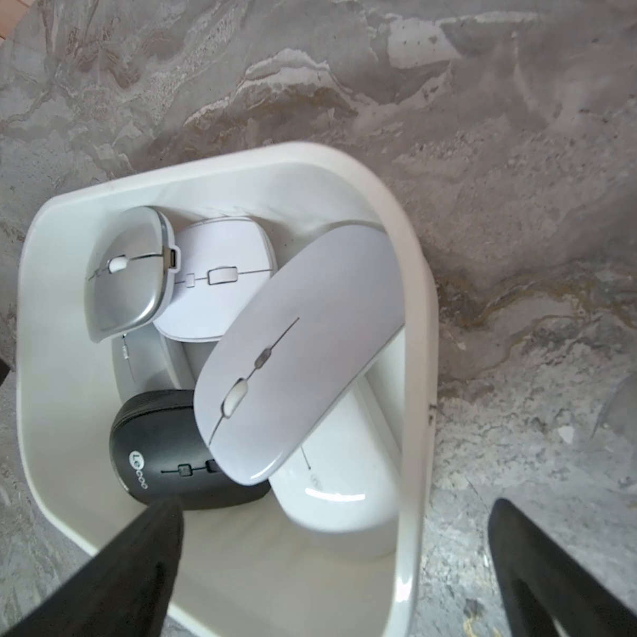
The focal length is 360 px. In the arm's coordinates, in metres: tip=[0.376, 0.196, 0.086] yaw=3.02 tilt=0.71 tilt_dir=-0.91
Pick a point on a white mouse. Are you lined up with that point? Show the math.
White mouse: at (229, 264)
Where the gripper would land if lowered vertically: (401, 458)
Error right in the image ≈ -0.085 m
Error up in the image ≈ 0.074 m
Image right, in the arm's axes = (cos(yaw), sin(yaw)) = (cos(3.02), sin(3.02)) = (-0.993, 0.121)
Image up, in the arm's axes = (-sin(yaw), cos(yaw)) = (-0.121, -0.993)
Move = error right × image right + error up × image up = -0.085 × (-0.993, 0.121) + 0.074 × (-0.121, -0.993) = (0.075, -0.084) m
New position = tip + move = (0.376, 0.196) + (0.075, -0.084) = (0.451, 0.112) m
Distance to move = √(0.075² + (-0.084)²) = 0.113 m
Lined up (within 0.02 m)? 0.113 ≥ 0.02, so no
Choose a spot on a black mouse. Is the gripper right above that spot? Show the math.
Black mouse: at (162, 458)
Where the gripper would land if lowered vertically: (401, 458)
Error right in the image ≈ -0.114 m
Error up in the image ≈ -0.015 m
Image right, in the arm's axes = (cos(yaw), sin(yaw)) = (cos(3.02), sin(3.02)) = (-0.993, 0.121)
Image up, in the arm's axes = (-sin(yaw), cos(yaw)) = (-0.121, -0.993)
Move = error right × image right + error up × image up = -0.114 × (-0.993, 0.121) + (-0.015) × (-0.121, -0.993) = (0.115, 0.001) m
New position = tip + move = (0.376, 0.196) + (0.115, 0.001) = (0.491, 0.197) m
Distance to move = √(0.115² + 0.001²) = 0.115 m
Lined up (within 0.02 m)? 0.115 ≥ 0.02, so no
